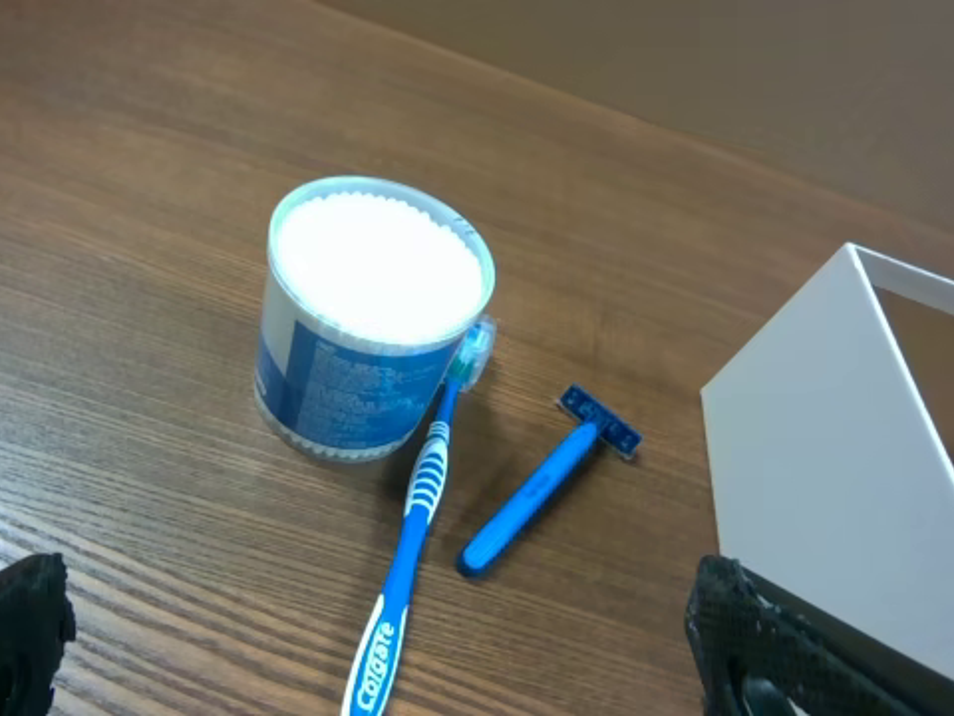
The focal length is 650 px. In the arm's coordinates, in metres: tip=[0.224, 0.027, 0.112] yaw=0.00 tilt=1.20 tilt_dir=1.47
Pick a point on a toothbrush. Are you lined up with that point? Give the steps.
Toothbrush: at (374, 667)
Going straight down, the gripper lands: below the image
Error right in the image ~ 0.030 m
Error up in the image ~ 0.027 m
Image right, in the arm's axes = (cos(yaw), sin(yaw)) = (cos(0.00), sin(0.00)) = (1.000, 0.000)
Image up, in the arm's axes = (-sin(yaw), cos(yaw)) = (0.000, 1.000)
Move = error right * image right + error up * image up = 0.030 * (1.000, 0.000) + 0.027 * (0.000, 1.000) = (0.030, 0.027) m
Target = tip + move = (0.224, 0.027) + (0.030, 0.027) = (0.254, 0.054) m
Length of the move = sqrt(0.030**2 + 0.027**2) = 0.040 m
Lined up (within 0.02 m)? 0.040 >= 0.02, so no
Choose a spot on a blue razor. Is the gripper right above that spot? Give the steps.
Blue razor: at (605, 426)
Going straight down, the gripper lands: below the image
Error right in the image ~ 0.136 m
Error up in the image ~ 0.138 m
Image right, in the arm's axes = (cos(yaw), sin(yaw)) = (cos(0.00), sin(0.00)) = (1.000, 0.000)
Image up, in the arm's axes = (-sin(yaw), cos(yaw)) = (0.000, 1.000)
Move = error right * image right + error up * image up = 0.136 * (1.000, 0.000) + 0.138 * (0.000, 1.000) = (0.136, 0.138) m
Target = tip + move = (0.224, 0.027) + (0.136, 0.138) = (0.360, 0.165) m
Length of the move = sqrt(0.136**2 + 0.138**2) = 0.194 m
Lined up (within 0.02 m)? 0.194 >= 0.02, so no
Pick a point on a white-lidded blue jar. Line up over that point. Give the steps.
White-lidded blue jar: at (344, 380)
Going straight down, the gripper lands: below the image
Error right in the image ~ 0.006 m
Error up in the image ~ 0.105 m
Image right, in the arm's axes = (cos(yaw), sin(yaw)) = (cos(0.00), sin(0.00)) = (1.000, 0.000)
Image up, in the arm's axes = (-sin(yaw), cos(yaw)) = (0.000, 1.000)
Move = error right * image right + error up * image up = 0.006 * (1.000, 0.000) + 0.105 * (0.000, 1.000) = (0.006, 0.105) m
Target = tip + move = (0.224, 0.027) + (0.006, 0.105) = (0.230, 0.132) m
Length of the move = sqrt(0.006**2 + 0.105**2) = 0.105 m
Already lined up (within 0.02 m)? 0.105 >= 0.02, so no
